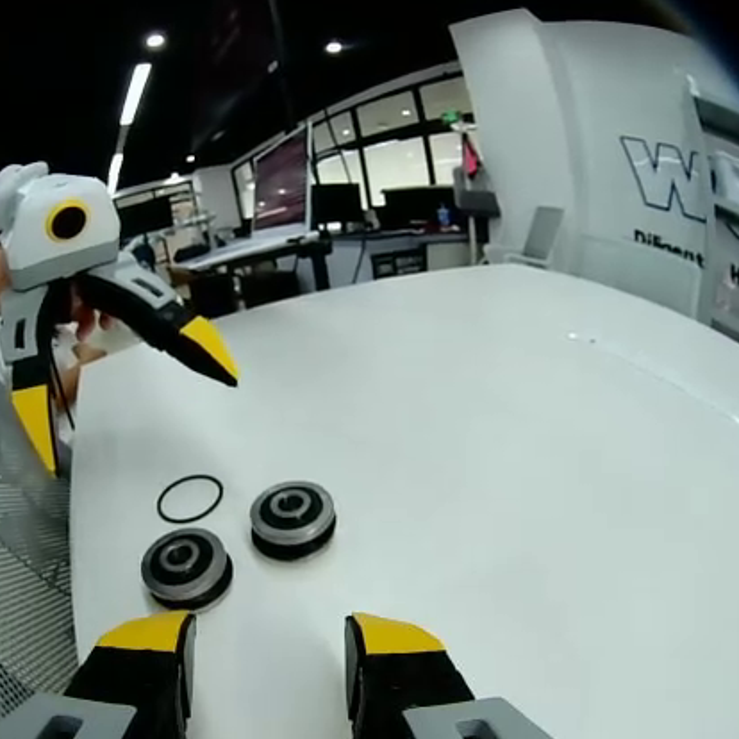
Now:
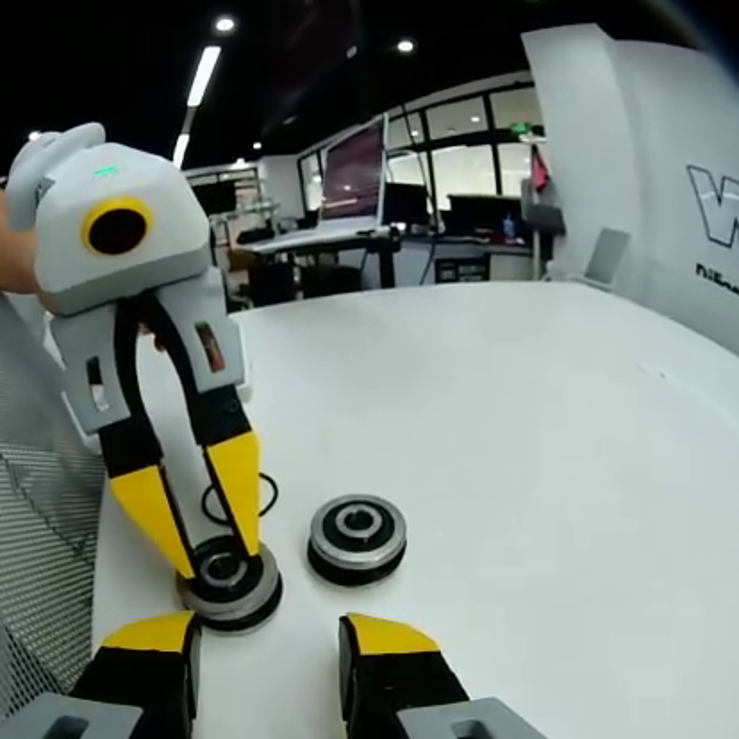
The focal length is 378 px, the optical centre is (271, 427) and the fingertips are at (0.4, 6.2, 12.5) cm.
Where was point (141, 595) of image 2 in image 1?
[117, 598]
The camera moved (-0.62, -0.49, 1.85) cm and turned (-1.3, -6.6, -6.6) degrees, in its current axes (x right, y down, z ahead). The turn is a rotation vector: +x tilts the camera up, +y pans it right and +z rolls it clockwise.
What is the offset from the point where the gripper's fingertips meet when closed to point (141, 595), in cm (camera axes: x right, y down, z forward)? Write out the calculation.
In image 1: (117, 598)
Lens distortion: large, but it has little effect on this depth
Corrected for the turn = (117, 598) rotated by (1.3, 6.6, 6.6) degrees = (150, 566)
Disparity in y = 566 - 595 = -29 px
Pixels from centre = 566 - 427 = 139 px
Depth = (focal length · move down - pixels from centre · move ahead) / disparity = (378 · (-0.49) - 139 · 1.85) / (-29) = (-185.22 - 257.15) / (-29) = -442.37 / (-29) = 15.3 cm
Right of the camera ≈ -5.9 cm
Down from the camera ≈ 7.7 cm
Offset = (right, down, depth) - fingertips = (-5.9, 7.7, 15.3) - (0.4, 6.2, 12.5) = (-6.3, 1.5, 2.8) cm
Between the fingers? no
